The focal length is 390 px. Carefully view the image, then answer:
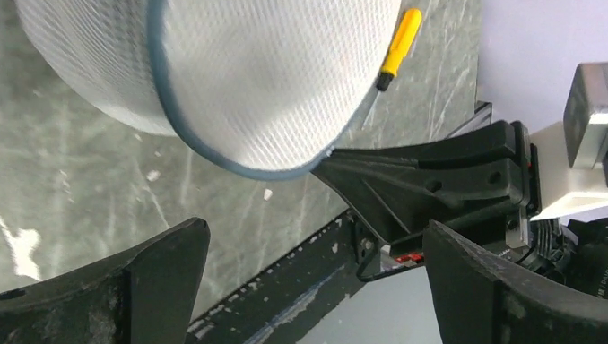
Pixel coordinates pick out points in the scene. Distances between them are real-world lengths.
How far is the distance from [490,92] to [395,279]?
1.181 ft

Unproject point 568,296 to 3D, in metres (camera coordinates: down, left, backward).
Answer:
(0.025, -0.054, -0.074)

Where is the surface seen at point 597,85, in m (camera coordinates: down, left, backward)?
(-0.041, -0.137, -0.171)

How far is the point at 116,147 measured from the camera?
0.823 feet

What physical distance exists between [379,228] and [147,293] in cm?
18.2

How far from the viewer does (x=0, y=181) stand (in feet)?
0.705

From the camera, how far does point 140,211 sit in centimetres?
27.2

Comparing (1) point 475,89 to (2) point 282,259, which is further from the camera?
(1) point 475,89

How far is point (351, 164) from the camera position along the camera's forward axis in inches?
9.36

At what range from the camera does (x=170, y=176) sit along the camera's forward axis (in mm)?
282

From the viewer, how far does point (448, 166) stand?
222 millimetres

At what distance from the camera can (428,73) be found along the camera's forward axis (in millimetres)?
489

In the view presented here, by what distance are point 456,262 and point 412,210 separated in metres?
0.135

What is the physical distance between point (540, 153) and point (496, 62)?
18.74 inches

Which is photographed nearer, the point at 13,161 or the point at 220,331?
the point at 13,161

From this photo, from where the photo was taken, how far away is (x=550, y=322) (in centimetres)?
6.1

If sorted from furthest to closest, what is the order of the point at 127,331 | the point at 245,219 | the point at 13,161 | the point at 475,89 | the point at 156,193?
the point at 475,89 → the point at 245,219 → the point at 156,193 → the point at 13,161 → the point at 127,331

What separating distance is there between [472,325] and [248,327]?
315mm

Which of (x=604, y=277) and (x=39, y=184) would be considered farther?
(x=39, y=184)

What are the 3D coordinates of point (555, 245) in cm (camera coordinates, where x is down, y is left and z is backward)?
(4.5, -15.6, -22.7)

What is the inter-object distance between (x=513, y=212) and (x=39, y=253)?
27.1 cm

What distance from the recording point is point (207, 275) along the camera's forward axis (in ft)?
1.069

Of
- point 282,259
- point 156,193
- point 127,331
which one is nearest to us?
point 127,331
